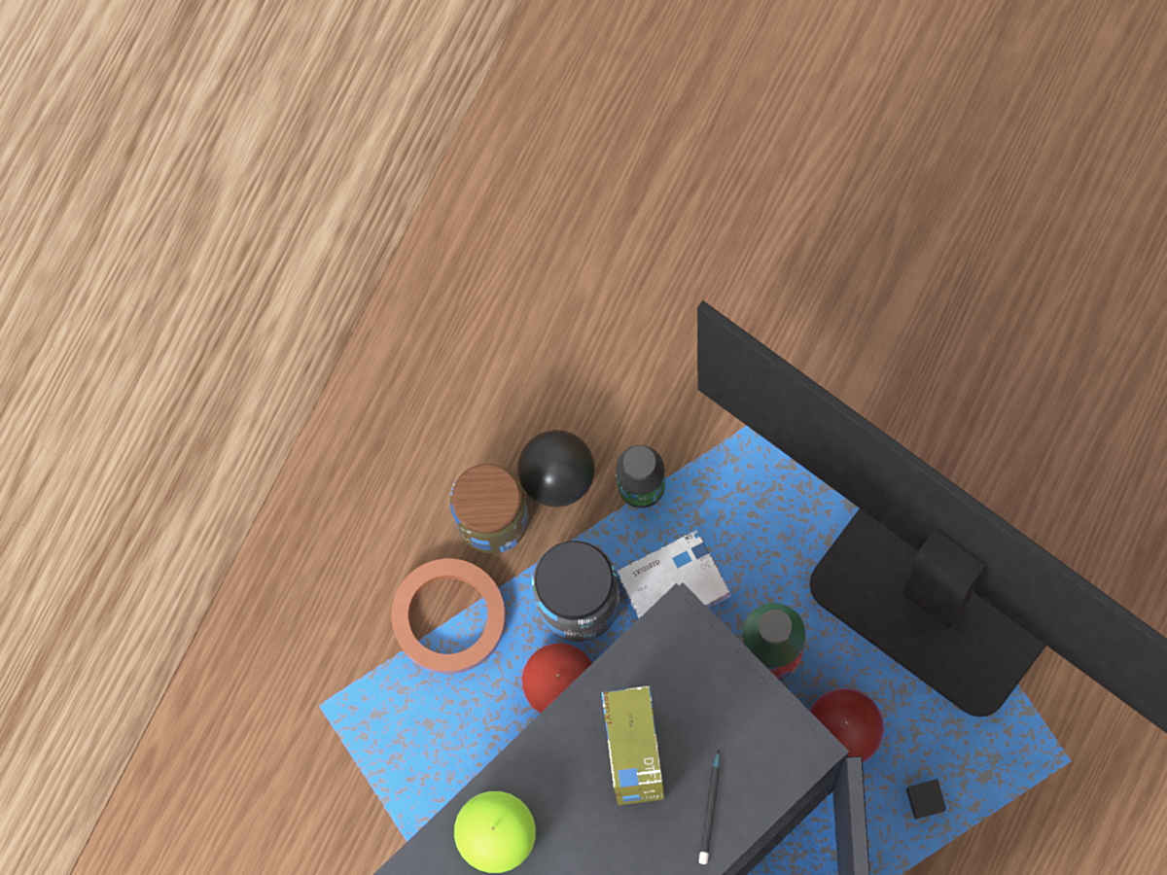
(1) how far away is point x=10, y=403 from the bottle at x=775, y=638
[m]
Solution: Measured point to point, the bottle at x=775, y=638 and point x=10, y=403 are 1.27 metres apart.
(2) What's the depth to the box at x=632, y=745? [m]
Solution: The box at x=632, y=745 sits 3.20 metres from the camera.
(3) Depth reading at the jar at x=489, y=508? [m]
Solution: The depth of the jar at x=489, y=508 is 3.63 metres.
(4) distance from camera to point x=960, y=322? [m]
Solution: Looking through the camera, point x=960, y=322 is about 3.77 metres away.
(5) Give the depth of the cube at x=926, y=799 relative to the camera. [m]
Solution: Relative to the camera, the cube at x=926, y=799 sits at a depth of 3.66 metres.
(6) Would you say the bottle at x=775, y=638 lies more than 1.7 metres from where the camera is? Yes or no?
Solution: Yes
(7) Range to point x=483, y=222? [m]
Solution: From the look of it, point x=483, y=222 is 3.81 metres from the camera.
(8) I want to know how far point x=10, y=403 is from the camera. [m]
Solution: Measured from the camera, point x=10, y=403 is 4.47 metres away.
